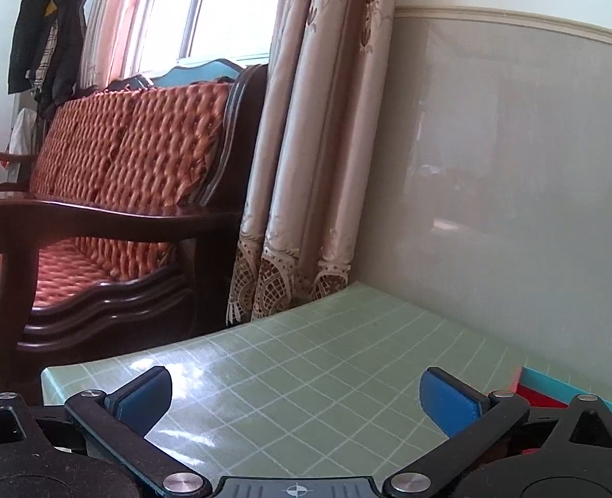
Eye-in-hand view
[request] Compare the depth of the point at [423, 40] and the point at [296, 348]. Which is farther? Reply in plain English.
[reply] The point at [423, 40], I'd say.
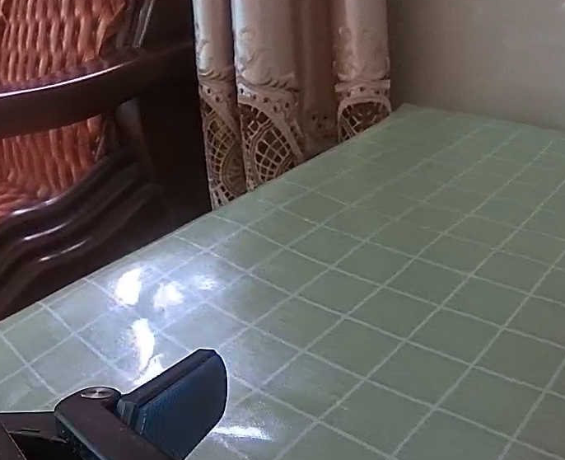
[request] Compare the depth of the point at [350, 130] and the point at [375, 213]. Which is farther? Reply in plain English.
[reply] The point at [350, 130], I'd say.
